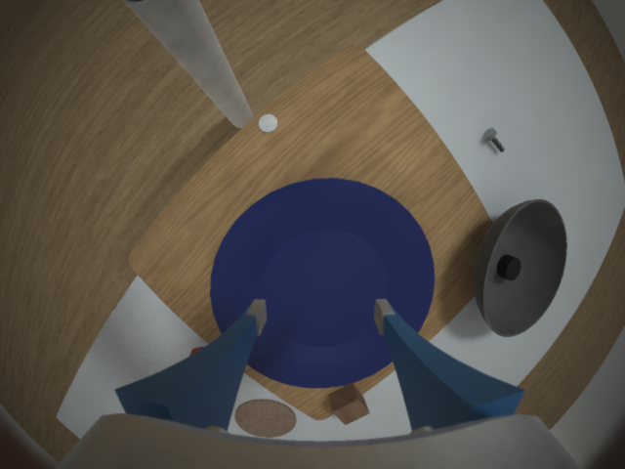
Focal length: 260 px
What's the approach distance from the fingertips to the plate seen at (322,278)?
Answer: 143 mm.
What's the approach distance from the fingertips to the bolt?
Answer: 151 mm.
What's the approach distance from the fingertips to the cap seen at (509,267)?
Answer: 152 mm.
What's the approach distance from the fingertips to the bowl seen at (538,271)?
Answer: 156 mm.
